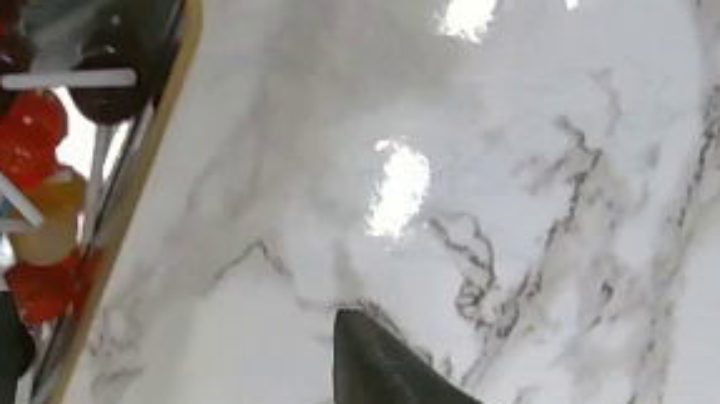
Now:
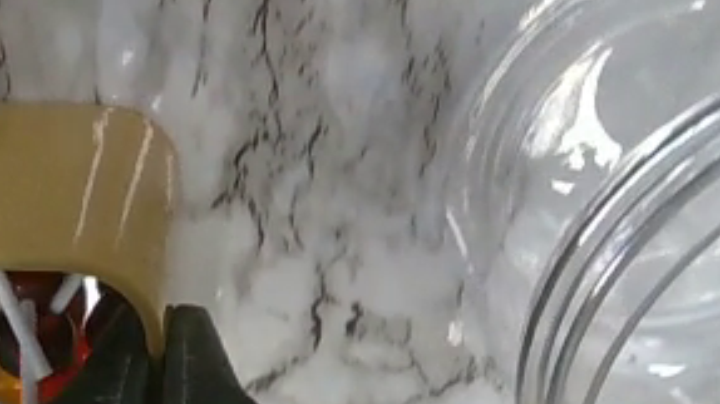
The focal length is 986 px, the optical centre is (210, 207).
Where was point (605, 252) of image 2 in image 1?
out of view
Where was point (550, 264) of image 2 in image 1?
out of view
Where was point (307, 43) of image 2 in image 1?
out of view
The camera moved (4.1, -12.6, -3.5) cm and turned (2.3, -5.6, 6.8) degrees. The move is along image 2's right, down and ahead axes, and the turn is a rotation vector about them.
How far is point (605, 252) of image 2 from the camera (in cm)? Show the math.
Same point in image 1: out of view, so can't triangulate
Estimated depth ≈ 16.9 cm
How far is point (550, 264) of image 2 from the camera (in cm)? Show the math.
Same point in image 1: out of view, so can't triangulate
Estimated depth ≈ 17.0 cm
